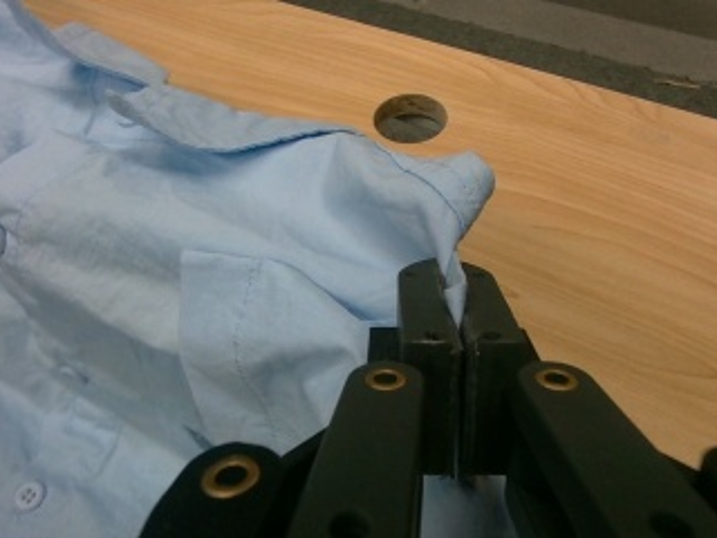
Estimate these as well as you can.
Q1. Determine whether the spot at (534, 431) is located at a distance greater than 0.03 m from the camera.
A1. Yes.

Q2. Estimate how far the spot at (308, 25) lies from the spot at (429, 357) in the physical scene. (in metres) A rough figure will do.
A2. The spot at (308, 25) lies at a distance from the spot at (429, 357) of about 0.39 m.

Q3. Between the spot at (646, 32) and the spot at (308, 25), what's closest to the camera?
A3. In the depth comparison of the spot at (646, 32) and the spot at (308, 25), the closer one is the spot at (308, 25).

